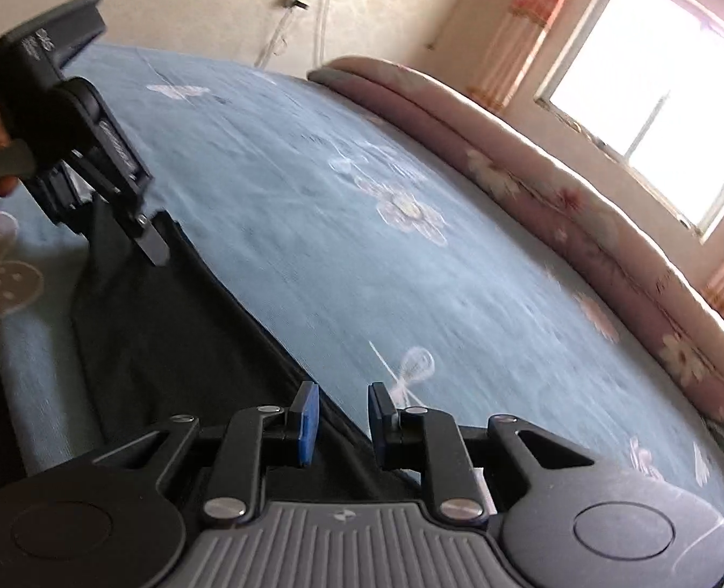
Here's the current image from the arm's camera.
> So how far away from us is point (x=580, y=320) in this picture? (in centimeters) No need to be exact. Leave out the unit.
67
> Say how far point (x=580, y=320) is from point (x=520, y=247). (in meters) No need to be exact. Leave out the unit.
0.21
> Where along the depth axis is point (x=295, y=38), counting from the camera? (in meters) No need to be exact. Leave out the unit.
1.58
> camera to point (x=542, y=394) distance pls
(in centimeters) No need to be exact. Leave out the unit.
42
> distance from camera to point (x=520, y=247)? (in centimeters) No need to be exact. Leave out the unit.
80
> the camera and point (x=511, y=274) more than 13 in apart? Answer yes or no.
Yes
